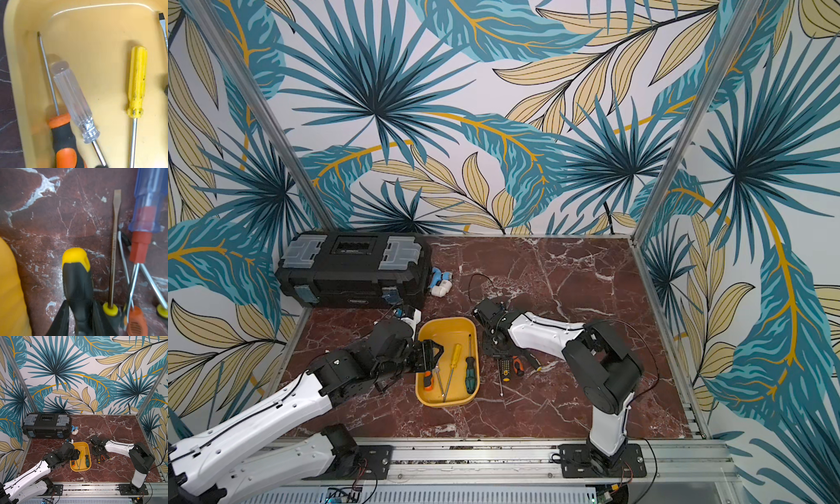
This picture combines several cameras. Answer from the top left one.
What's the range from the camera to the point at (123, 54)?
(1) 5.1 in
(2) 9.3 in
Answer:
(2) 9.3 in
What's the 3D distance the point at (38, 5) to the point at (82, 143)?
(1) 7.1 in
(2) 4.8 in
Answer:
(2) 4.8 in
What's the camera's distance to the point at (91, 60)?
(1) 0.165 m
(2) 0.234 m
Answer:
(2) 0.234 m
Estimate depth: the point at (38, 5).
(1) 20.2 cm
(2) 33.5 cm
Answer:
(1) 20.2 cm
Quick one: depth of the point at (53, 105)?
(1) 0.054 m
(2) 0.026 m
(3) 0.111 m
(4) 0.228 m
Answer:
(4) 0.228 m
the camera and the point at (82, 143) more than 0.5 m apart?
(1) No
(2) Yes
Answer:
(1) No
